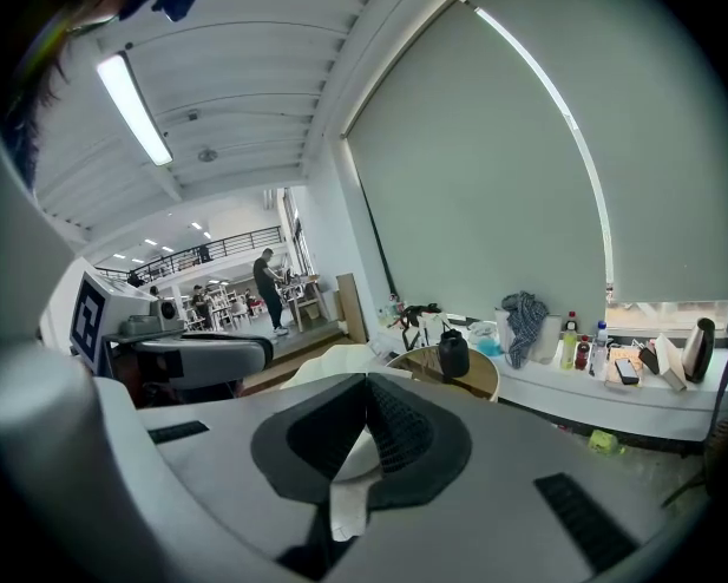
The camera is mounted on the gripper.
Ranking the point at 335,321 and the point at 486,238 by depth, the farther comes out as the point at 335,321.
The point at 392,244 lies at roughly 5.6 feet from the camera.
As far as I can tell, the point at 301,168 is 7.9 feet from the camera.
From where the picture was taken, the point at 465,332 is about 3.9 feet away.
Along the camera's viewing axis, the point at 477,230 is 3.0 feet out.
Seen from the camera, the point at 314,156 lies at a depth of 6.8 feet.
In the real scene, the point at 465,332 and the point at 477,230 are separated by 2.4 feet, point to point.
